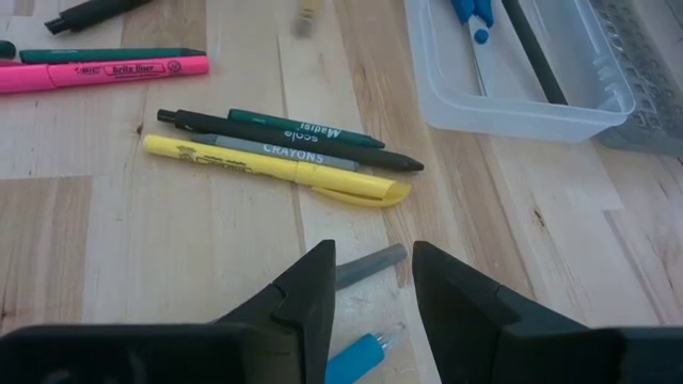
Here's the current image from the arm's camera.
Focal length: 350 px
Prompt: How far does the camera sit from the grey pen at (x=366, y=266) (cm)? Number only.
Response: 17.2

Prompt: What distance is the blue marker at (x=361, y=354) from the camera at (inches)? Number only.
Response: 5.9

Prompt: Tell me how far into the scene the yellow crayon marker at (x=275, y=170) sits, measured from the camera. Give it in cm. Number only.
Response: 17.8

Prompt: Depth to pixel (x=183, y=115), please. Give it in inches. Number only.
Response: 6.9

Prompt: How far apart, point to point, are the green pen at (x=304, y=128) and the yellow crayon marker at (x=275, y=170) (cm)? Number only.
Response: 3.0

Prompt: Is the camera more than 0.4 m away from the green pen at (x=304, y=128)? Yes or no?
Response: no

